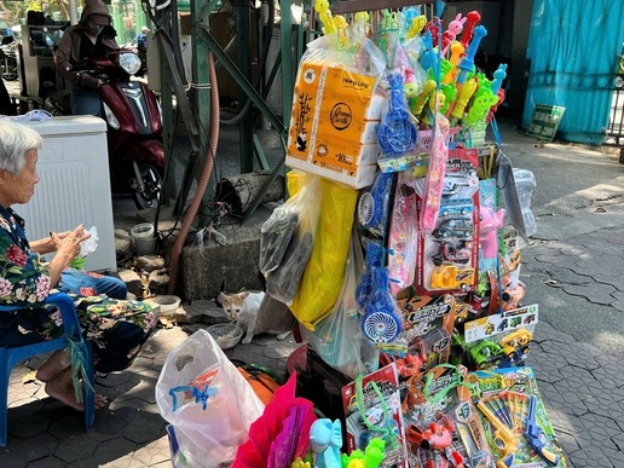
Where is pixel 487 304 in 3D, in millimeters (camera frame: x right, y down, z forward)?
(774, 308, 2708)

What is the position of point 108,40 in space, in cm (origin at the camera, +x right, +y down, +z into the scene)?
(-211, -200, 602)

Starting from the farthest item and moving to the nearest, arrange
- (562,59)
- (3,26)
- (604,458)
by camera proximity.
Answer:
(3,26), (562,59), (604,458)

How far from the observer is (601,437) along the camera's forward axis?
2832 mm

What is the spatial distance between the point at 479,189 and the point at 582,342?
1.74m

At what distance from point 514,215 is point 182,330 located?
2023 mm

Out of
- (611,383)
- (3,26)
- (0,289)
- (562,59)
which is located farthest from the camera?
(3,26)

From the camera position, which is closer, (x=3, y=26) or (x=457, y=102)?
(x=457, y=102)

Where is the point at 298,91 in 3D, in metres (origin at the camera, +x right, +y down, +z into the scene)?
(-0.05, -0.54, 2.27)

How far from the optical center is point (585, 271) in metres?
4.69

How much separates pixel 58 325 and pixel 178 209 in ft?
6.77

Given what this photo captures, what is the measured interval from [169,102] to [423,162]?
114 inches

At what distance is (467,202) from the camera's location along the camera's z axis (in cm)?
232

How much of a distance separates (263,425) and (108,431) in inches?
48.7

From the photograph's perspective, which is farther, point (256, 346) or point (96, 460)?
point (256, 346)

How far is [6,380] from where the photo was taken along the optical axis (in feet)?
7.94

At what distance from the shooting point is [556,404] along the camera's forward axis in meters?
3.06

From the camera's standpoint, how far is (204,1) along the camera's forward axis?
3.65 metres

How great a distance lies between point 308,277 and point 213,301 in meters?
1.71

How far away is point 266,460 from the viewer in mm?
1777

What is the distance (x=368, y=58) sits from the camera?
2093 mm

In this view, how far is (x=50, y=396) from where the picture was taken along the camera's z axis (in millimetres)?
2783

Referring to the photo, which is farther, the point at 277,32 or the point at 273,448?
the point at 277,32
